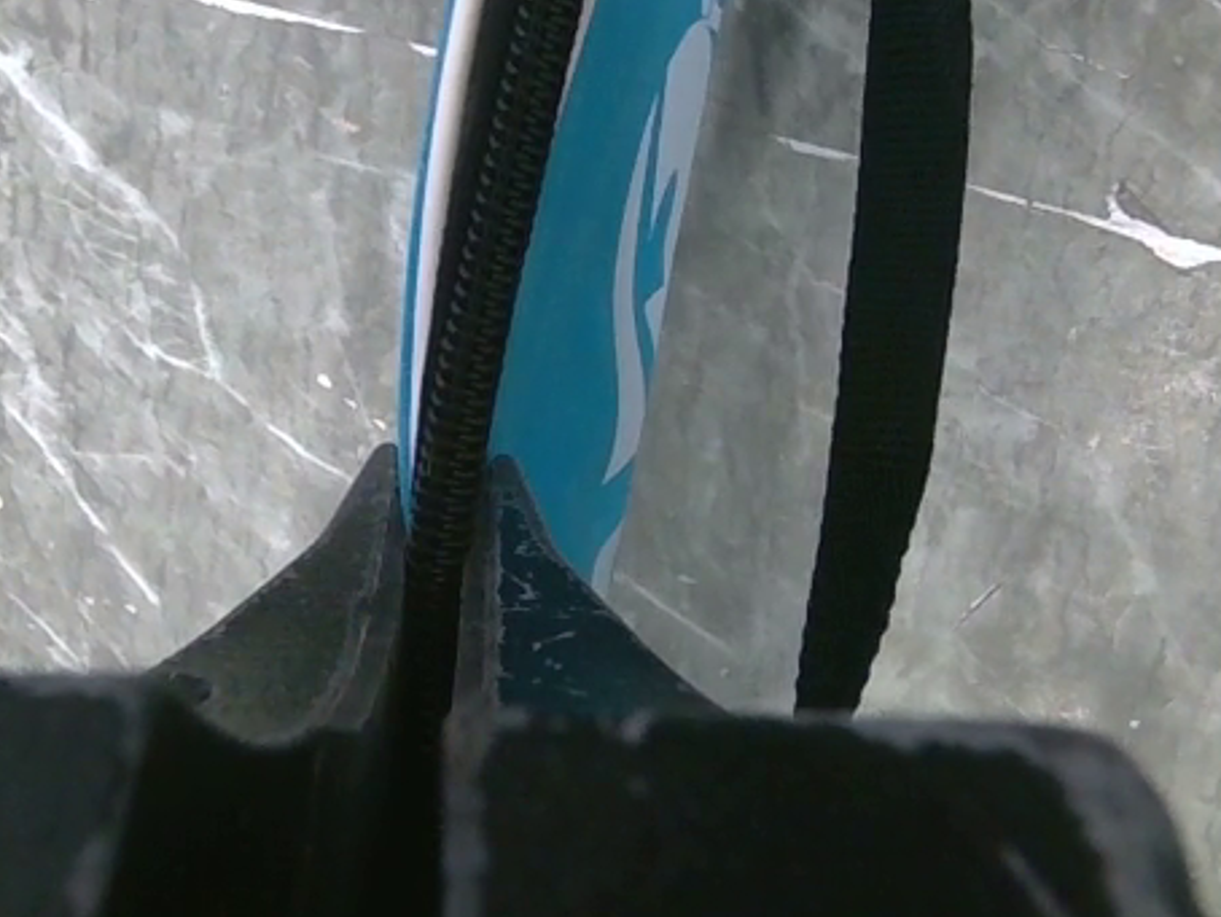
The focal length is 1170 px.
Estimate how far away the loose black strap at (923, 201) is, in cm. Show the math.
Actual size ~ 2.5 cm
Edge pixels: (857, 195), (961, 205)
Size in pixels = sqrt((961 - 857)**2 + (205 - 195)**2) = 104 px
Depth = focal length * actual size / size in pixels = 1170 * 2.5 / 104 = 28.1 cm
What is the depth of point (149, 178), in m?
0.347
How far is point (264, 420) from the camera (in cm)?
35.6
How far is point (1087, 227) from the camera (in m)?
0.282
